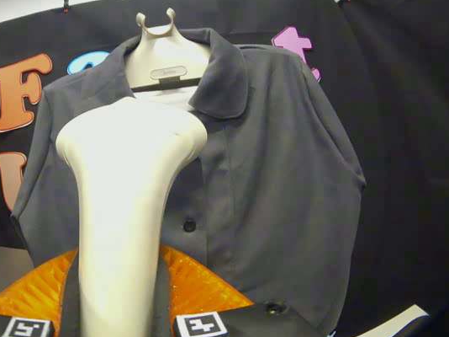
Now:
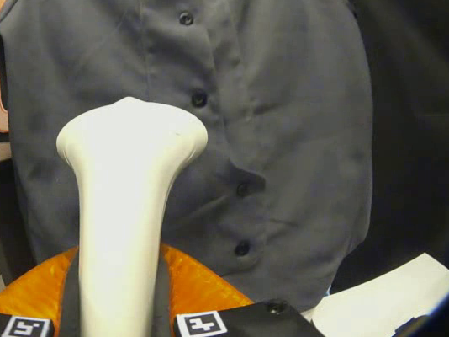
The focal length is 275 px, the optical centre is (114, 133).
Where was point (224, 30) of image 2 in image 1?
[227, 229]
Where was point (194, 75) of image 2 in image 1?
hidden
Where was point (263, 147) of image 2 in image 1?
hidden
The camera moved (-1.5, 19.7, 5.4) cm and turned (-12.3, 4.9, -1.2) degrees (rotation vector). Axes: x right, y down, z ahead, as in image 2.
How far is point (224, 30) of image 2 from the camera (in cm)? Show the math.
Match in image 1: (227, 229)
Lens distortion: too large to triangulate
Depth by eye: about 26.8 cm
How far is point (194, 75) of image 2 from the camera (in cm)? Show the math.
Match in image 1: hidden, so can't triangulate
Depth by eye: about 26.7 cm
